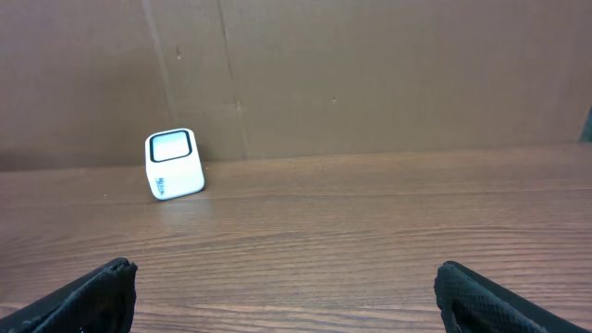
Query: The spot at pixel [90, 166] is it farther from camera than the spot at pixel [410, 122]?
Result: Yes
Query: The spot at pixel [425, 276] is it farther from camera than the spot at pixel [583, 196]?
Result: No
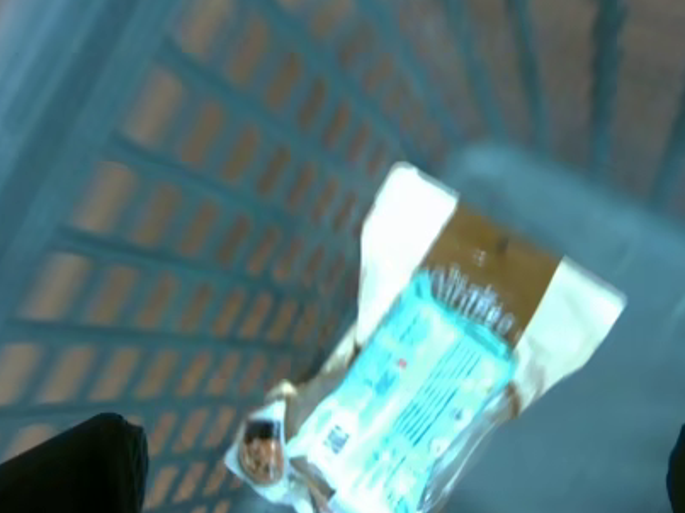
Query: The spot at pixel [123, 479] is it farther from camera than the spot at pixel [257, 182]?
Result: No
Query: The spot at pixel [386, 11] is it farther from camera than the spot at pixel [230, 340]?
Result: No
